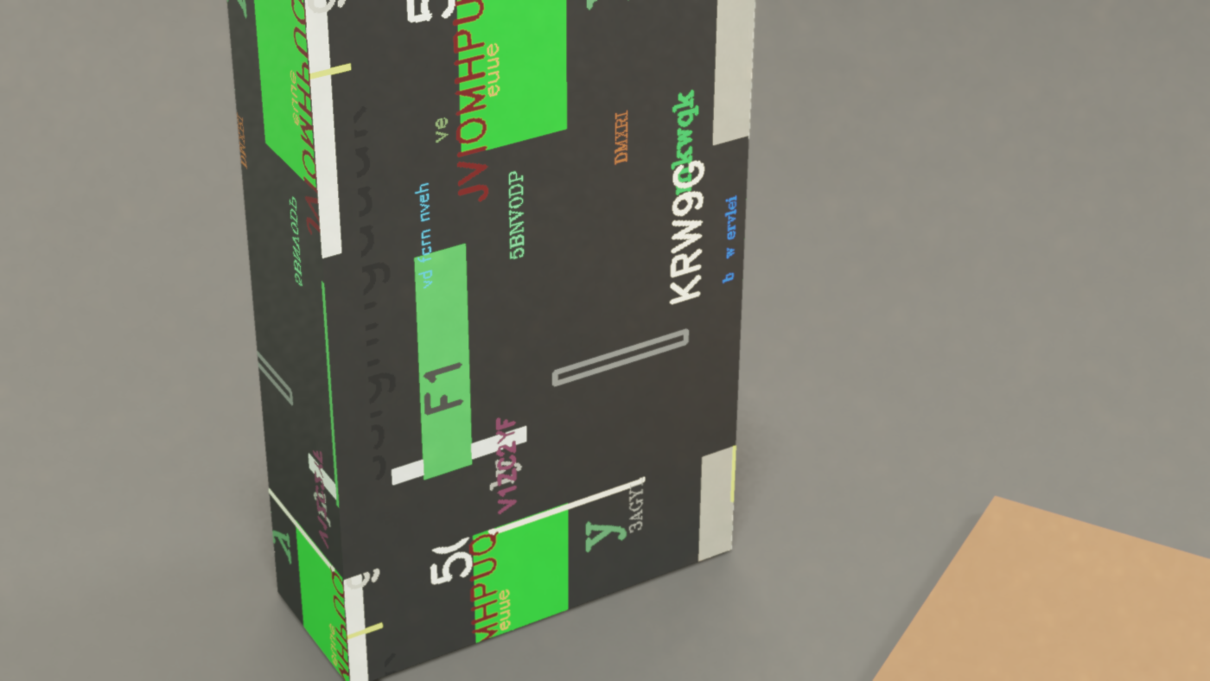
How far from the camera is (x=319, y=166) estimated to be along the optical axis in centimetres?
42.5

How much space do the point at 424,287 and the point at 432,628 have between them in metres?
0.082

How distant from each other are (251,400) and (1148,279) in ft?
0.785

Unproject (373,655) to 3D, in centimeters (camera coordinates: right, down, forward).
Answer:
(-4.8, 6.5, 48.9)

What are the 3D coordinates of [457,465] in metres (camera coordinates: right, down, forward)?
(-0.030, 0.025, 0.476)

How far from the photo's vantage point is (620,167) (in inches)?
18.18

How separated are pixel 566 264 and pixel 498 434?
0.039 meters

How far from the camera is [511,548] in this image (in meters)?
0.495

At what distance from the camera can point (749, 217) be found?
661 millimetres

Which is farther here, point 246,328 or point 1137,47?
point 1137,47

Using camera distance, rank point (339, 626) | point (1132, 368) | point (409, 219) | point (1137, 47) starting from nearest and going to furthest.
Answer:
point (409, 219) < point (339, 626) < point (1132, 368) < point (1137, 47)

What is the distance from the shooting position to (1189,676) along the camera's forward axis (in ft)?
1.608

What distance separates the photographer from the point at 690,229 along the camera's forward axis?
0.479m

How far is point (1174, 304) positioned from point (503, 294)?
234 mm

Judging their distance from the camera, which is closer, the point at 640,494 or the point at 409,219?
the point at 409,219

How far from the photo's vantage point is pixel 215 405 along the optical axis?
1.902ft

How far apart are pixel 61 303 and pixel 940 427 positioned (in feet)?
0.753

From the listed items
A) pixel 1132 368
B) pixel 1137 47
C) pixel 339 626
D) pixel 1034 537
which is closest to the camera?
pixel 339 626

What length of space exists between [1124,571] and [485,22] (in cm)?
19.5

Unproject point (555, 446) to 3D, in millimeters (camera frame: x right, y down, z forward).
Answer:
(-10, 22, 488)

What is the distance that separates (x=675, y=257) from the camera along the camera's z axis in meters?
0.480

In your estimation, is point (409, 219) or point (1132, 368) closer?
point (409, 219)

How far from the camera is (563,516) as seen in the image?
49.9cm
